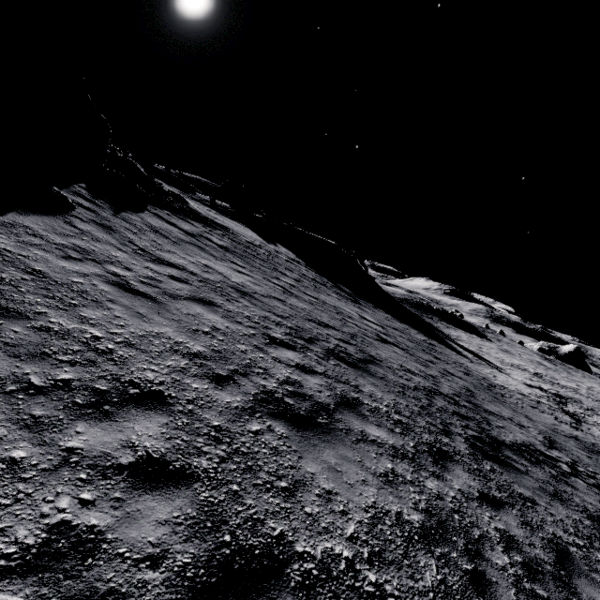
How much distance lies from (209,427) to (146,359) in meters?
1.43

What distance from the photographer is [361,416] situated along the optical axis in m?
5.98

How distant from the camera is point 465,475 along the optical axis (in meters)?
5.87

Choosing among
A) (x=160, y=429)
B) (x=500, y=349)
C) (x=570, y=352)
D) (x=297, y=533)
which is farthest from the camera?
(x=570, y=352)

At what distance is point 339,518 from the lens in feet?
11.3

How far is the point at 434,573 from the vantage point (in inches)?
133

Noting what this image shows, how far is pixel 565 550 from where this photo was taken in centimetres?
517

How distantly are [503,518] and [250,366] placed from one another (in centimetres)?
510

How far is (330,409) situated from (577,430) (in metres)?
18.7

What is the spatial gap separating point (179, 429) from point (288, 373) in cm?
291

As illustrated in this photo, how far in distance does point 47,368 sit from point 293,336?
5.72 meters

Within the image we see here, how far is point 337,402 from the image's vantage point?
6.02m

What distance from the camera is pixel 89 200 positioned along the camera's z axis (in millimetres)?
9953

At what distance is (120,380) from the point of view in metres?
3.71

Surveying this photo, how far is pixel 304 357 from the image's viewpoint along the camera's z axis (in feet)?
24.1

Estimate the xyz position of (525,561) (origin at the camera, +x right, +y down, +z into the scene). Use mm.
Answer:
(3294, 3814, 4383)

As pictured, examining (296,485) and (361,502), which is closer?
(296,485)

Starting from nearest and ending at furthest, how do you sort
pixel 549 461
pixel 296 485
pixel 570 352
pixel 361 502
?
1. pixel 296 485
2. pixel 361 502
3. pixel 549 461
4. pixel 570 352

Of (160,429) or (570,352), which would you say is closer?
(160,429)

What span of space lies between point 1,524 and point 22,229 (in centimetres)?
625

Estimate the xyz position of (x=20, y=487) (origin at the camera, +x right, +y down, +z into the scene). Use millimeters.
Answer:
(-2088, 1402, 2238)

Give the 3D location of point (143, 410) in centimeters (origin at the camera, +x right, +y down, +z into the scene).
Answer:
(-180, 127, 347)

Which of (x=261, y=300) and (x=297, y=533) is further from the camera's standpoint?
(x=261, y=300)
